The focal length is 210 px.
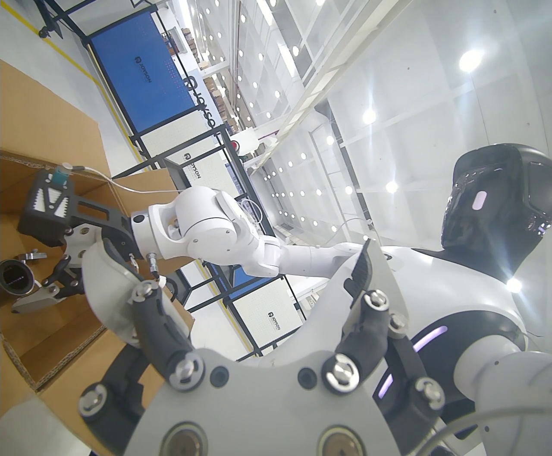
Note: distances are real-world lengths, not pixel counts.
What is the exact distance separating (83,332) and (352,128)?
6.207m

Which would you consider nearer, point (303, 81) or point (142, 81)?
point (142, 81)

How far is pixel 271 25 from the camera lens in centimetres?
456.9

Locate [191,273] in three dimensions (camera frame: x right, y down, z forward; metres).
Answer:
(-0.943, 0.540, 2.679)

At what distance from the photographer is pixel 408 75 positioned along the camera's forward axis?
147.62 inches

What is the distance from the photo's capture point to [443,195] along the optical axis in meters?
3.980

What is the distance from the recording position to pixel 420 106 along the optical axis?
3772 mm

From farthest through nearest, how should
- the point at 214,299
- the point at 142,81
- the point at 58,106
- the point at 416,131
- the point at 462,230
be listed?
the point at 416,131 → the point at 142,81 → the point at 214,299 → the point at 462,230 → the point at 58,106

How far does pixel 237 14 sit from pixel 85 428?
7.323m

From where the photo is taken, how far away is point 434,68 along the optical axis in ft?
10.986

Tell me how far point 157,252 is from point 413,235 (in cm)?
596.9

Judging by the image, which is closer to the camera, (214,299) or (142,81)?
(214,299)

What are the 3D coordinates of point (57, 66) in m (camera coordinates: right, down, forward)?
(-1.862, -1.487, 1.622)

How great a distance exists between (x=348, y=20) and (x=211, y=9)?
3.615m

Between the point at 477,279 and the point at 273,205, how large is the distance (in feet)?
23.521

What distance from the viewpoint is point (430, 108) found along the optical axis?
3.684m

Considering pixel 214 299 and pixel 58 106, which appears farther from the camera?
pixel 214 299

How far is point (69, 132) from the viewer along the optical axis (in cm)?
31.4

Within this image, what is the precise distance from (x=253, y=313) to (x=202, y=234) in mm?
3529

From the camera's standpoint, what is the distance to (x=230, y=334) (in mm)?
2987

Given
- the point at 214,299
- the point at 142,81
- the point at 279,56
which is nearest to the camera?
the point at 214,299

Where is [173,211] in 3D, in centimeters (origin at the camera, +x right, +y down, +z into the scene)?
(-13.6, -3.0, 30.9)

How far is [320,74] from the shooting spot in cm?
446.9
